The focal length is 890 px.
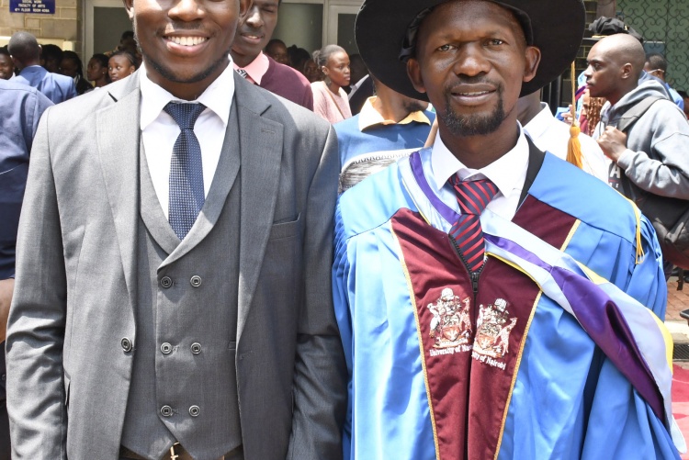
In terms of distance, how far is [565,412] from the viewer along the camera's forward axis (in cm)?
216

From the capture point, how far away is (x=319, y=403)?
233 centimetres

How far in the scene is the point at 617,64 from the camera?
569cm

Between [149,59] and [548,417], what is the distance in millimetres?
1380

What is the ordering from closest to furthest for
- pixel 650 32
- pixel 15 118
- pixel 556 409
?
pixel 556 409
pixel 15 118
pixel 650 32

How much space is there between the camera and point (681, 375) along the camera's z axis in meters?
6.45

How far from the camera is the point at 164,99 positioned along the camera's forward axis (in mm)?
2334

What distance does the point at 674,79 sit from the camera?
39.2 ft

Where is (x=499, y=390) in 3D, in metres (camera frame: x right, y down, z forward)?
(0.39, 0.40, 2.22)

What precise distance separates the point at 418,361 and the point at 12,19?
37.0 ft

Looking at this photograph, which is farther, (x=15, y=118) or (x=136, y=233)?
(x=15, y=118)

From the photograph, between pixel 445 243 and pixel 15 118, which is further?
pixel 15 118

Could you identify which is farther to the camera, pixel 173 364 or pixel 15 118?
pixel 15 118

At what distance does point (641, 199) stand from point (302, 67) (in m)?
6.77

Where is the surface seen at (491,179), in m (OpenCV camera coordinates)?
(0.40, -0.14, 2.42)

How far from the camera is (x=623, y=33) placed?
6.09 meters

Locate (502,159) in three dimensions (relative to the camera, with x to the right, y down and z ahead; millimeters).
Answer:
(434, -195, 2438)

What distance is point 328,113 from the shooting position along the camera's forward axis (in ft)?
19.8

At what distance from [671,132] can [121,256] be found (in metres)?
4.03

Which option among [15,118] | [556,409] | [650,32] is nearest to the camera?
[556,409]

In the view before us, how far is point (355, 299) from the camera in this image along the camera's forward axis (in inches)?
92.4

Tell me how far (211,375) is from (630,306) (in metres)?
1.06

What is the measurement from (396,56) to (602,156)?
1.67 meters
